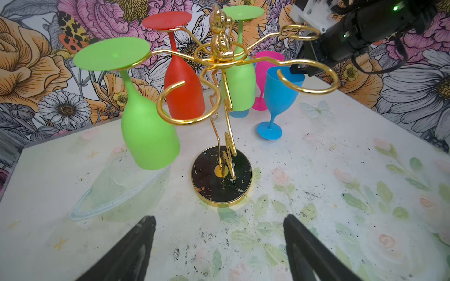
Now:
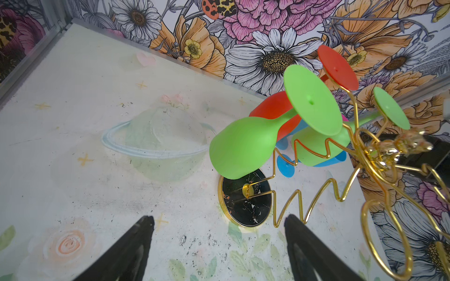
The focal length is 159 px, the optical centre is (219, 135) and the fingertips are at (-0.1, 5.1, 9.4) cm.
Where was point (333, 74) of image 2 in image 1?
[163, 26]
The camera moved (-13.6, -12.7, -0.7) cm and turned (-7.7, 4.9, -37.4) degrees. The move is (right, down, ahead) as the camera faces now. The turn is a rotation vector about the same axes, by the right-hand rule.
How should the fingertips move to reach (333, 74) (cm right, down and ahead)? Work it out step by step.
Same point in image 1: (163, 26)
Lens distortion: small
With the camera's turn undone = (163, 26) rotated by (7.7, -4.9, 37.4) degrees = (238, -28)
Shift in y = -28 - 74 = -102 px
Pixels from centre = -28 - 135 = -163 px
Depth = (focal length * move down - pixels from centre * move ahead) / shift = (159 * (-12.7) - (-163) * (-0.7)) / (-102) = (-2019.3 - 114.1) / (-102) = -2133.4 / (-102) = 20.9 cm
Right of the camera: about 15.1 cm
Down from the camera: about -7.6 cm
Offset = (right, down, depth) - fingertips = (15.1, -7.6, 20.9) - (-0.1, 5.1, 9.4) = (15.2, -12.7, 11.5) cm
Between the fingers? no
